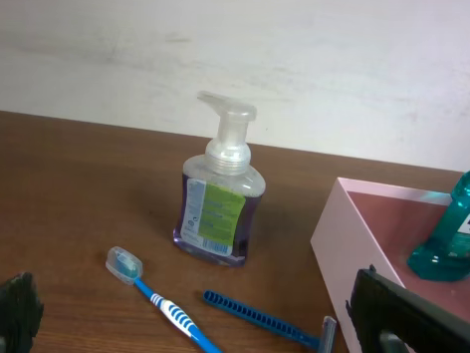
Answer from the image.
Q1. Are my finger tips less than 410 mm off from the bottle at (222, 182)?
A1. Yes.

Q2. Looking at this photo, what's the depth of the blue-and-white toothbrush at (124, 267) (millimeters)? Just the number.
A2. 299

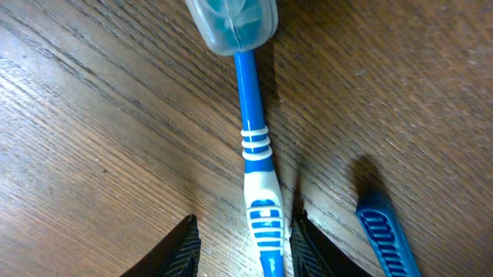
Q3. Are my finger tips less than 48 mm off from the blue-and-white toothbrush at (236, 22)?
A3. No.

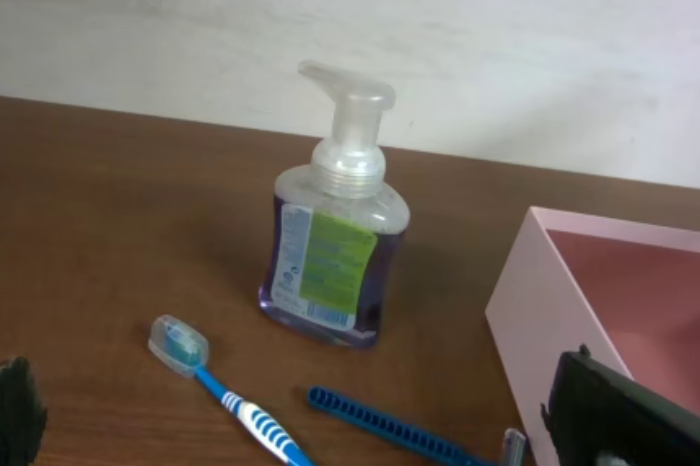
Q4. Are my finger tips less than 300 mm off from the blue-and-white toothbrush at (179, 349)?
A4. Yes.

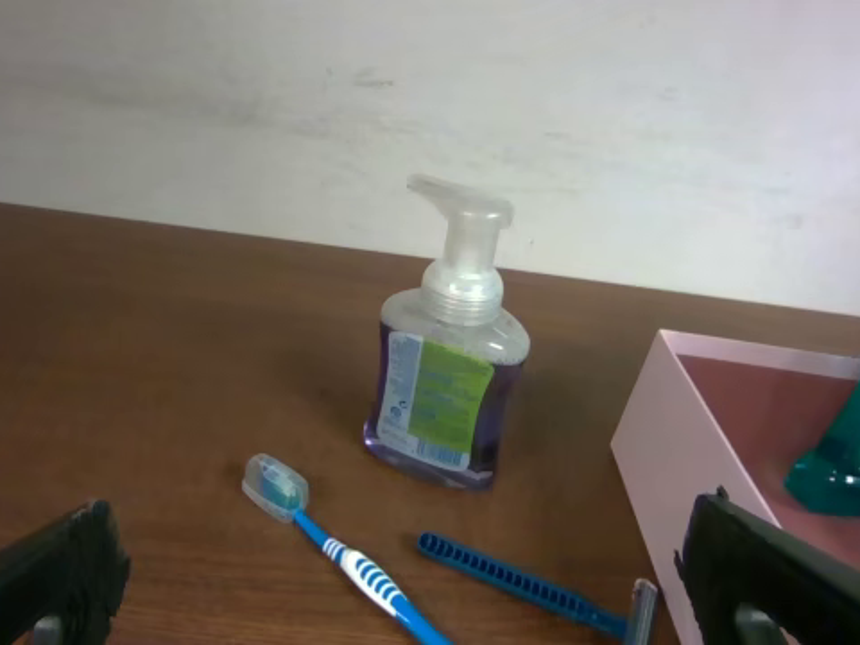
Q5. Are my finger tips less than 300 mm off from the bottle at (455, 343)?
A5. Yes.

